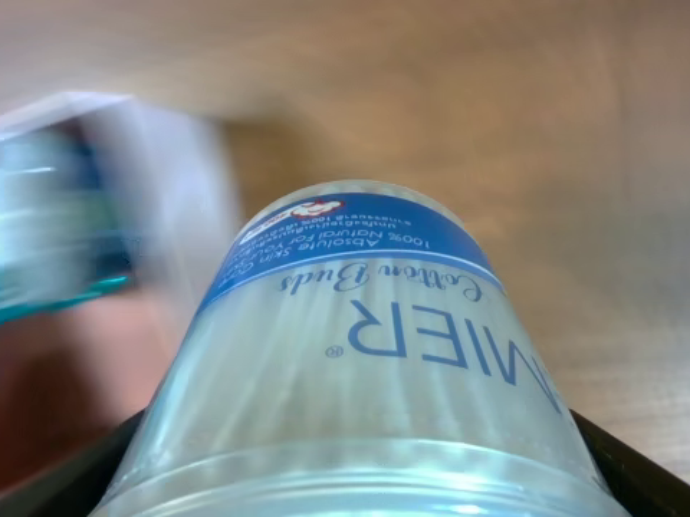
**Question:** The surface at (45, 333) farther than the surface at (328, 345) by? Measure in inches. Round it. Digits only.
**Answer:** 11

**Question:** How much distance separates the camera from the surface at (394, 246)? Measure in inches. Round it. Digits only.
**Answer:** 3

**Question:** Where along the depth axis is the surface at (324, 132), counting from the camera? Measure in inches. Round it. Digits only.
**Answer:** 11

**Question:** At what distance from the camera does the surface at (36, 65) appear? Measure in inches. Round it. Digits only.
**Answer:** 12

